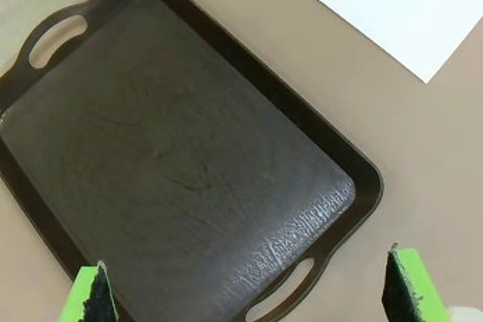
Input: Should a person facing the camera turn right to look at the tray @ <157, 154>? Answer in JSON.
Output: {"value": "yes"}
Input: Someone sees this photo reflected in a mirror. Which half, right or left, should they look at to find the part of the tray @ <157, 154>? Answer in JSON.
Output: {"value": "right"}
